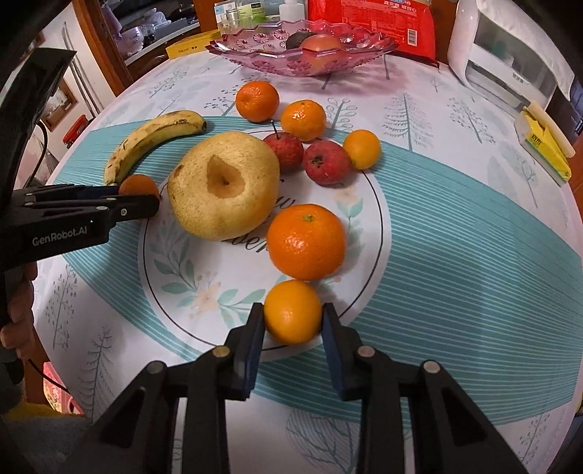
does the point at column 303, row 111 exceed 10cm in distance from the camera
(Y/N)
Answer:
Y
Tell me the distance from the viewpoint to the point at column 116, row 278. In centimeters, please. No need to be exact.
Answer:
15cm
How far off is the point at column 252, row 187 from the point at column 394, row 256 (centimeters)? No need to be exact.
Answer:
10cm
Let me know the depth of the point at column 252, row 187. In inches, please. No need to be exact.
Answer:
5in
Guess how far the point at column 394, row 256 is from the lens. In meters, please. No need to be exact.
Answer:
0.14m
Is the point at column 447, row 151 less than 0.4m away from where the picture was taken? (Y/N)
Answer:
Y
